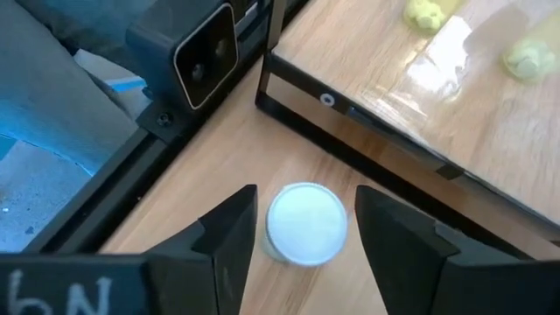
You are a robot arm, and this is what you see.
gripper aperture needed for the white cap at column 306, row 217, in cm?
2.6 centimeters
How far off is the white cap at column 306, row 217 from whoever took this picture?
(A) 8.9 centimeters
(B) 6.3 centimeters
A
